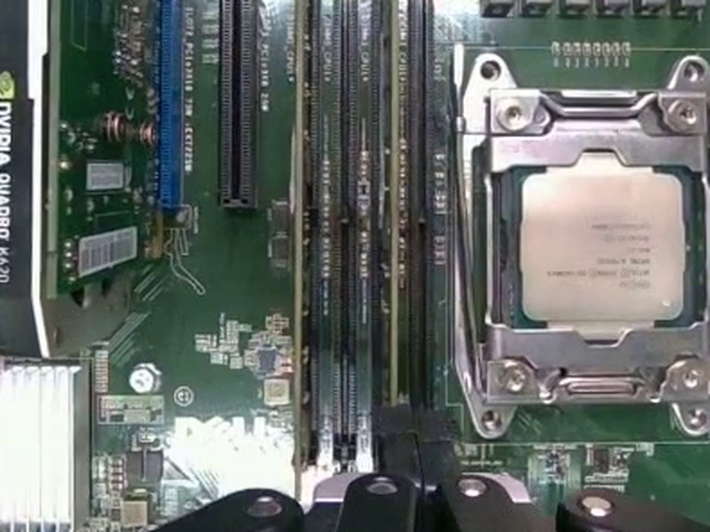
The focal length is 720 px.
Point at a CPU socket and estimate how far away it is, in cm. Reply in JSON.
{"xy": [595, 283], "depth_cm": 18.6}
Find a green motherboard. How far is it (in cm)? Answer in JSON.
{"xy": [259, 74], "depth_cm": 19.2}
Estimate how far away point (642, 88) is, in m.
0.194
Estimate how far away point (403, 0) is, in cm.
19.2
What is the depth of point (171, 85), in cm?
18.8
